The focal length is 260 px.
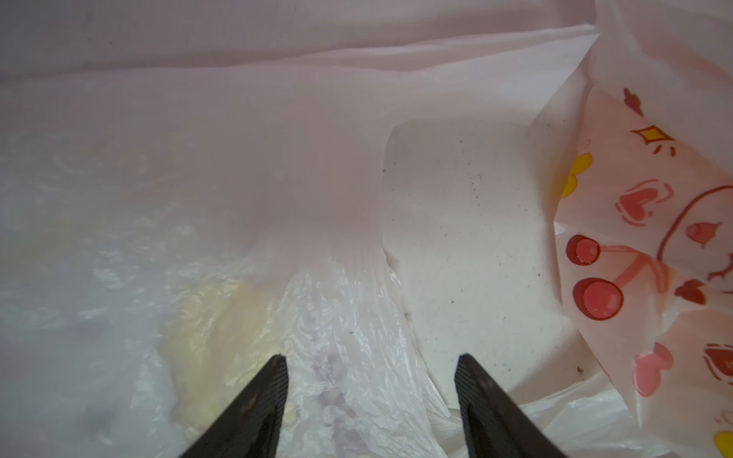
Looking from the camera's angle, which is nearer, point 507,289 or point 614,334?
point 614,334

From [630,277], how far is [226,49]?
249 millimetres

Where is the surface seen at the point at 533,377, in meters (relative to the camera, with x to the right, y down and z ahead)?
(0.123, 0.102, 0.191)

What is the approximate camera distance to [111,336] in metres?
0.140

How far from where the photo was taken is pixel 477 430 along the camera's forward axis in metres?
0.082

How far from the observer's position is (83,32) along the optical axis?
130 millimetres

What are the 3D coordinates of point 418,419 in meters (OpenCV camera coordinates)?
(0.035, 0.121, 0.178)

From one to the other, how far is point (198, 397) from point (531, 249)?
22.8 centimetres

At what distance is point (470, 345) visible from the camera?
0.180 m

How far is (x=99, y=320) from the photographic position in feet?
0.455

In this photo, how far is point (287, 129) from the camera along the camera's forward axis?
150 millimetres

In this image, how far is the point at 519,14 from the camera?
6.75 inches

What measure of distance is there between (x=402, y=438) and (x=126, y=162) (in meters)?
0.225

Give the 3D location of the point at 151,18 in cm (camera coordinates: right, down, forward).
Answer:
(-11.1, -10.3, 13.4)

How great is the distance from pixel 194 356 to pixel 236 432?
11.0cm

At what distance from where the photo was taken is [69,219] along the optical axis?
13.3cm

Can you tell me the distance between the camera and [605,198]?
0.491ft

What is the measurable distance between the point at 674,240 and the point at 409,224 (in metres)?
0.129

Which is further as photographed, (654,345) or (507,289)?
(507,289)

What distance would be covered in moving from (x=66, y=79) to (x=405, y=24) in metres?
0.182
